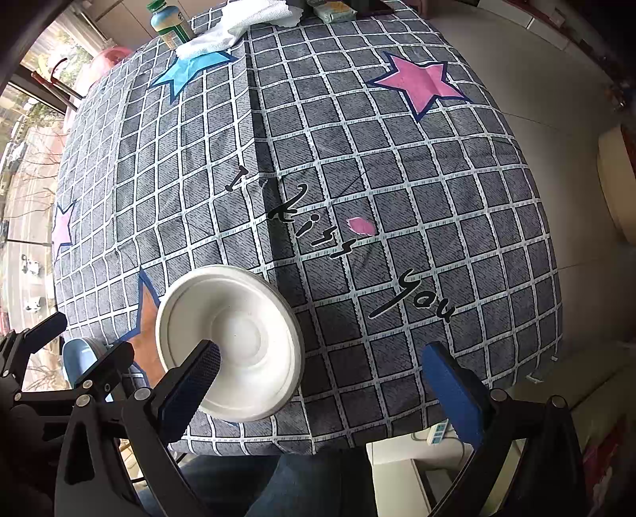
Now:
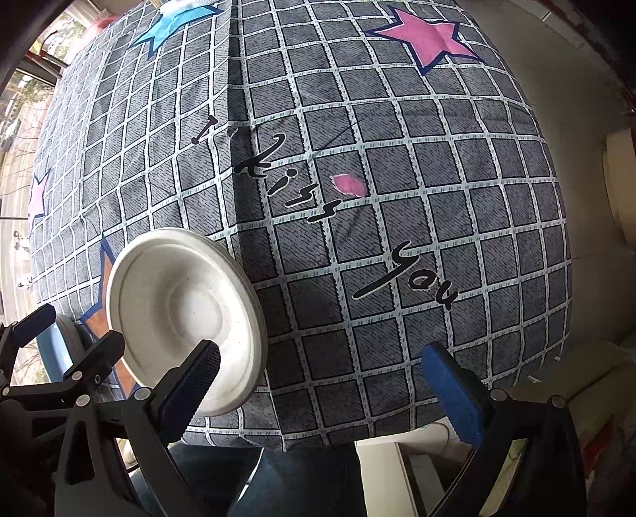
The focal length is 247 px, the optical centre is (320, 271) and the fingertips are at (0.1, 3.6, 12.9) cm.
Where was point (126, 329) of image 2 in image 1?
[174, 354]
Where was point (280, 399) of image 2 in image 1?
[311, 405]
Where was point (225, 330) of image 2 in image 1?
[263, 349]
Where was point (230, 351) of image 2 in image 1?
[268, 367]
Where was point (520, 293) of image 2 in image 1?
[510, 303]
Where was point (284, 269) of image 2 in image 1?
[312, 297]
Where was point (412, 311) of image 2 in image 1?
[418, 325]
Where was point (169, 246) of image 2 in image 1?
[217, 280]
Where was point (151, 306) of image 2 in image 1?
[195, 332]
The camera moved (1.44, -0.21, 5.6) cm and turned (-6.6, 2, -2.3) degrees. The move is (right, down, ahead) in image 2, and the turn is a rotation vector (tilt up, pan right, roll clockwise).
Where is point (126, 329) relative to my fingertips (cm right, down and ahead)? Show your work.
Same point in image 1: (174, 354)
Lens distortion: too large to triangulate
Depth by eye ≈ 18.7 cm
Right of the camera ≈ -19.7 cm
Down from the camera ≈ 5.9 cm
From the fingertips = (right, down, depth) − fingertips = (-19.7, 5.9, 18.7) − (0.1, 3.6, 12.9) = (-19.8, 2.3, 5.8) cm
If I closed now, would that point be between the fingertips? no
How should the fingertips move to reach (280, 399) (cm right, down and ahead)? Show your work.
Same point in image 1: (311, 405)
Lens distortion: too large to triangulate
Depth by eye ≈ 23.3 cm
Right of the camera ≈ -4.2 cm
Down from the camera ≈ 13.5 cm
From the fingertips = (right, down, depth) − fingertips = (-4.2, 13.5, 23.3) − (0.1, 3.6, 12.9) = (-4.3, 9.9, 10.4) cm
If I closed now, would that point be between the fingertips? no
